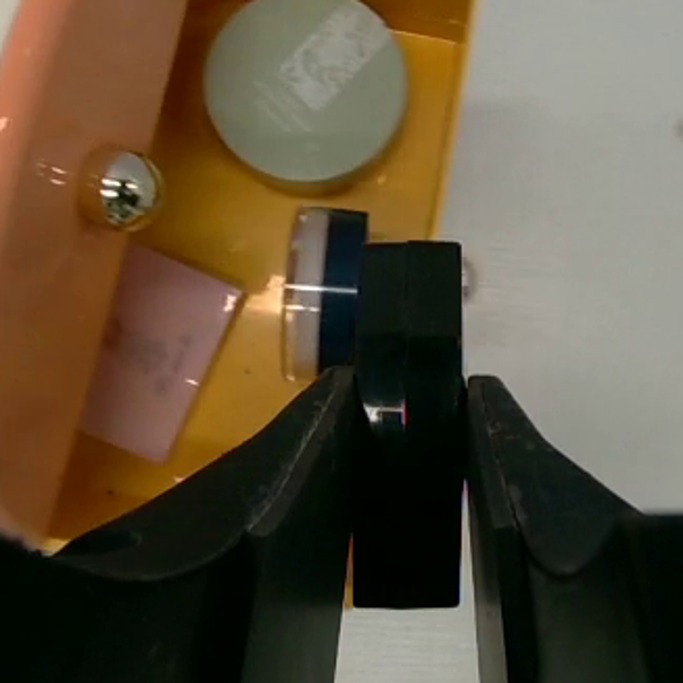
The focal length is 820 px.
Operator: Looking at the picture, what's the actual width of the round compact seen at (308, 72), in cm?
Robot: About 7.5 cm, judging by the image.
Operator: What is the distance between the camera and the round compact seen at (308, 72), in cm?
Robot: About 30.6 cm.
